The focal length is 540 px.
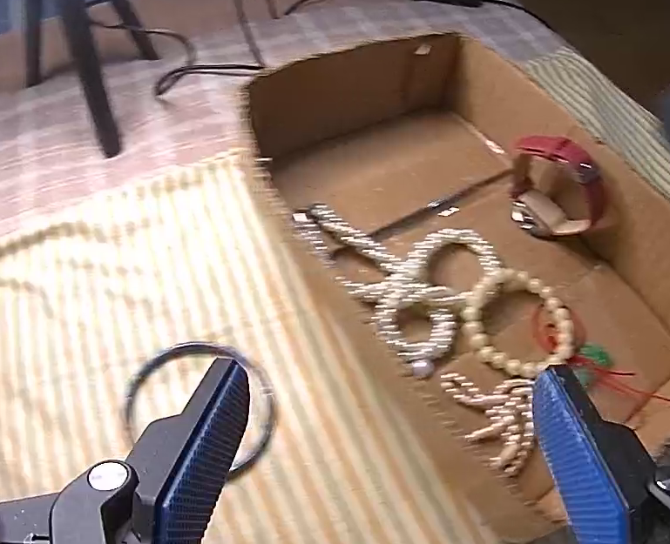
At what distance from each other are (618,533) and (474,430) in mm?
176

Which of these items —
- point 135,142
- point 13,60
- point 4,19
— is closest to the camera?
point 135,142

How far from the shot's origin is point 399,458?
23.1 centimetres

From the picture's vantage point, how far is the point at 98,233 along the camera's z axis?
11.19 inches

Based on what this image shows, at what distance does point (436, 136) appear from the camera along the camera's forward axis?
13.57 inches

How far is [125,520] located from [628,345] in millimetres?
271

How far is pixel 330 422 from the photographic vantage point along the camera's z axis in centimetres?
23.9

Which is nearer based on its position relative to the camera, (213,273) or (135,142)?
(213,273)

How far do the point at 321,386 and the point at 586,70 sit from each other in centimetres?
35.9

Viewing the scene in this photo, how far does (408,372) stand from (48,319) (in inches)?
7.47

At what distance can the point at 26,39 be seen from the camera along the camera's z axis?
1.099 ft

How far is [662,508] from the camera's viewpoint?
0.063 meters

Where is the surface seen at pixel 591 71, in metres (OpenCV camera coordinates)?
(0.223, -0.175, 0.409)

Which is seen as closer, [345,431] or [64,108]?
[345,431]

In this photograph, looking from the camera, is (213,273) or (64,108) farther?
(64,108)

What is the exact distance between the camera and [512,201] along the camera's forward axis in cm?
31.7

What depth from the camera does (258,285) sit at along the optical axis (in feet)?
0.913

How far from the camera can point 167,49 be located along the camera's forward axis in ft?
1.312

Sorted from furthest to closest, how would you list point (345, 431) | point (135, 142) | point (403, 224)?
point (135, 142) → point (403, 224) → point (345, 431)

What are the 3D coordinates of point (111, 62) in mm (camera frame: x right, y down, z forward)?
(-187, -167, 390)

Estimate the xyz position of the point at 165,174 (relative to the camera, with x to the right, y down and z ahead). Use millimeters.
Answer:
(-104, -58, 314)

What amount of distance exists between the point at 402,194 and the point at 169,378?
0.549 feet

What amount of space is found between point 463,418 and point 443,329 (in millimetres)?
46
